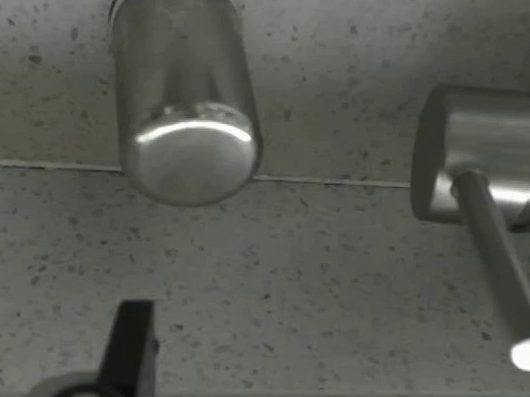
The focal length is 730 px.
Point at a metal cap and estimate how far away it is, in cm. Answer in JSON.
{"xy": [186, 91], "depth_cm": 20.7}
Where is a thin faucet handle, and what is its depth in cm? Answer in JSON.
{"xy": [503, 267], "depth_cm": 18.8}
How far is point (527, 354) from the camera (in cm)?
16.1
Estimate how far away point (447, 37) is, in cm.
26.6
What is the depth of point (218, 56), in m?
0.22
